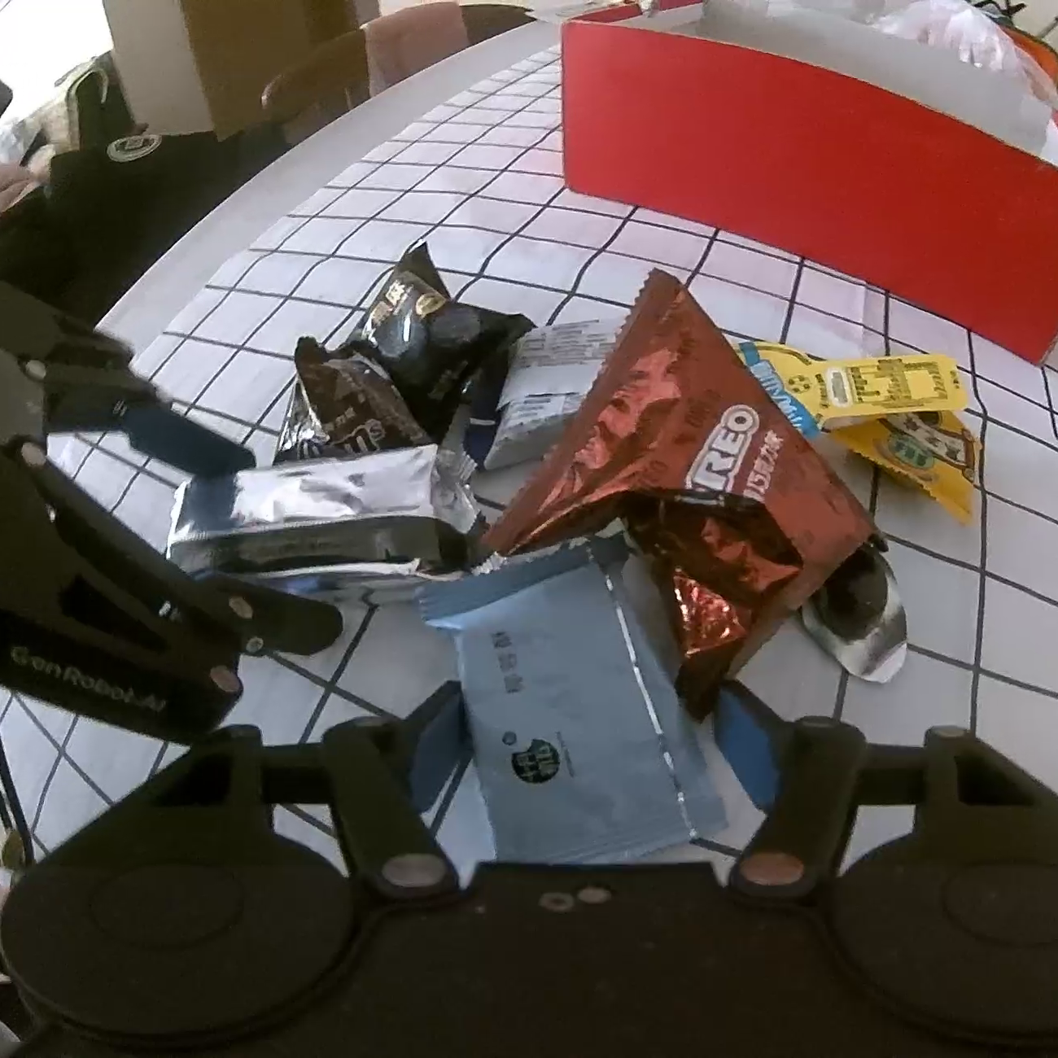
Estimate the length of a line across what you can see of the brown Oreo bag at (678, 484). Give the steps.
True size: about 7.2 cm
Edge pixels: (578, 410), (817, 588)
Size in pixels = sqrt((817 - 578)^2 + (588 - 410)^2) = 298 px
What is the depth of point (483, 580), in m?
0.14
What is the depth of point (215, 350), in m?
0.24
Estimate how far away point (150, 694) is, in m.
0.09
